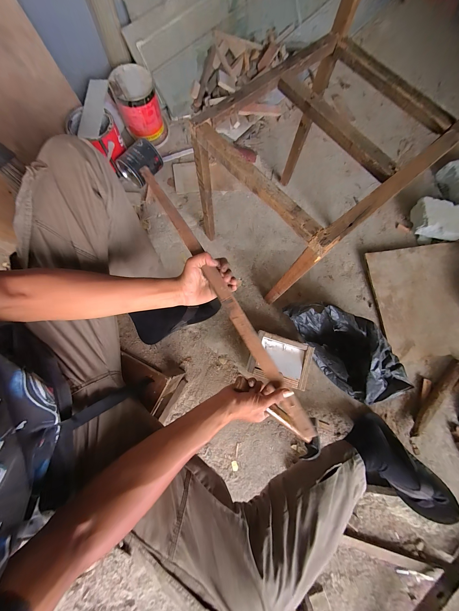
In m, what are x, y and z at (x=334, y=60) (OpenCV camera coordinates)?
(0.230, -0.536, 0.478)

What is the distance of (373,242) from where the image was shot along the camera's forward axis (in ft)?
2.662

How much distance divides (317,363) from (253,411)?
36.3 centimetres

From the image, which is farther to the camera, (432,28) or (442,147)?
(432,28)

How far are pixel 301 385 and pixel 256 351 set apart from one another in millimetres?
238

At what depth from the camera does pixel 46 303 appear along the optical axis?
319 millimetres

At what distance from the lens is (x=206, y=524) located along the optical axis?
347mm

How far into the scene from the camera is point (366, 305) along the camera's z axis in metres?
0.748

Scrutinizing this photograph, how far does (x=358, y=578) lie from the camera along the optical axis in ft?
1.988

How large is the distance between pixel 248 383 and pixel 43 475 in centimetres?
32.9

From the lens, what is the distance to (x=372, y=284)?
2.456 ft

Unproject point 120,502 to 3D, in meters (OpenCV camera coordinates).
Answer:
(-0.147, 0.267, 0.296)

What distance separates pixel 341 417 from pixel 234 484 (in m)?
0.377

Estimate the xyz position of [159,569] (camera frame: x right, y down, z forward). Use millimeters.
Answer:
(-103, 388, 322)

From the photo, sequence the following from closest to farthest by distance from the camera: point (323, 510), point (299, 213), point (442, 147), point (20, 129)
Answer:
point (299, 213) → point (442, 147) → point (323, 510) → point (20, 129)

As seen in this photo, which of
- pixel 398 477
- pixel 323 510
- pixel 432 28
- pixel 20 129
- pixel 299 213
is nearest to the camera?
pixel 299 213

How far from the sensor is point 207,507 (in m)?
0.362

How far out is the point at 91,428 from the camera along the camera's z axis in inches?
13.97

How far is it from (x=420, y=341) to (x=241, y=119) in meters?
1.079

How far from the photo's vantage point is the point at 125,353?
530 millimetres

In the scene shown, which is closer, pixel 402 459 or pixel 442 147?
pixel 442 147

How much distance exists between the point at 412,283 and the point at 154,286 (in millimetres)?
844
